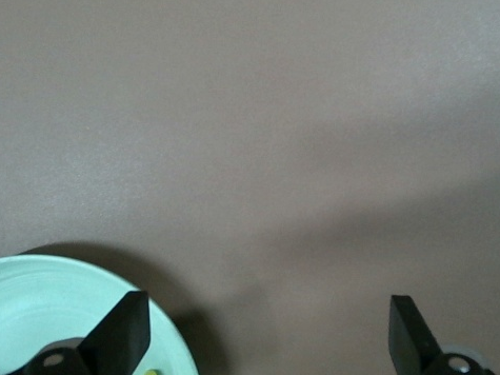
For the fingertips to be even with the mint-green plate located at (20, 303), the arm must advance 92 mm.
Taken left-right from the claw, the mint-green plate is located 167 mm left.
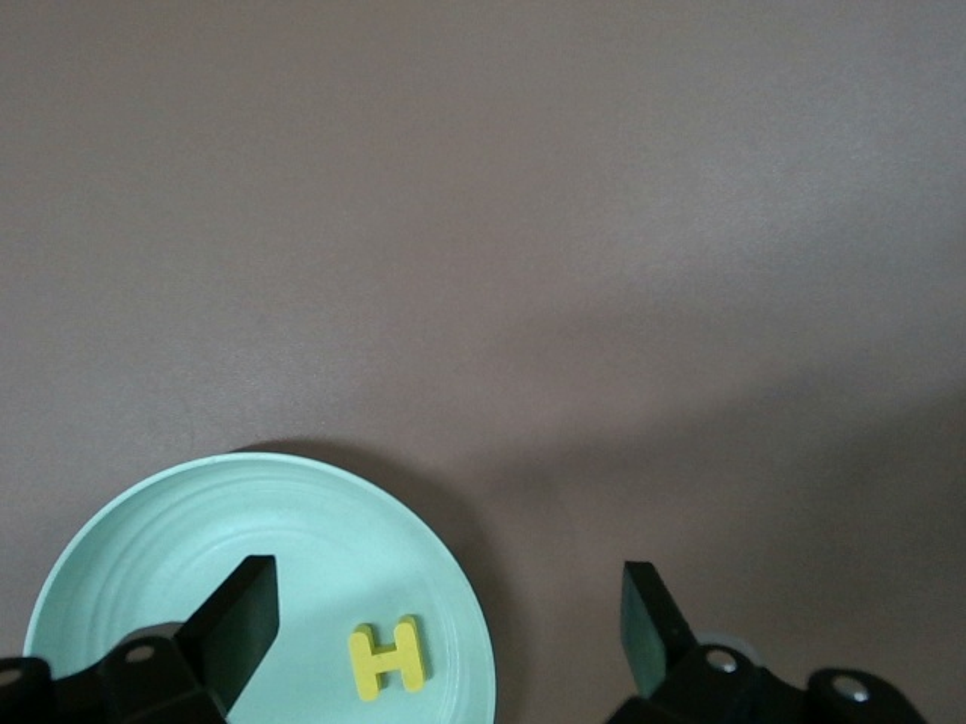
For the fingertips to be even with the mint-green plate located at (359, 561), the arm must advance 98 mm.
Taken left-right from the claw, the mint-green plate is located 48 mm left.
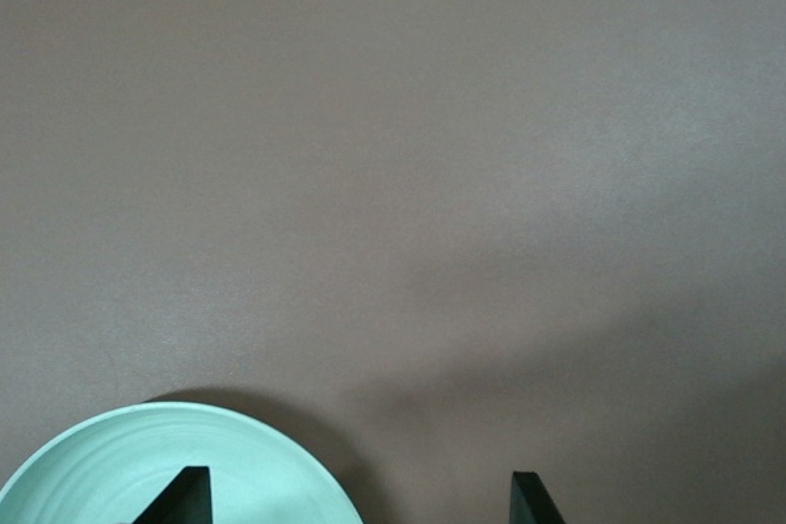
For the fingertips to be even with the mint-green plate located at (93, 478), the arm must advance 94 mm.
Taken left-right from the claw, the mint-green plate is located 146 mm left.
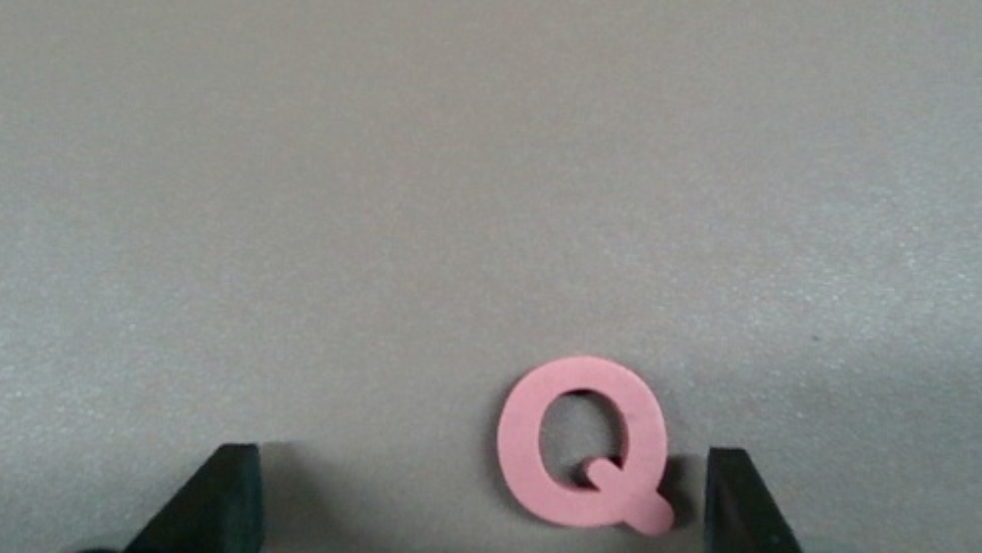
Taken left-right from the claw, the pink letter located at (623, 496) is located 27 mm right.
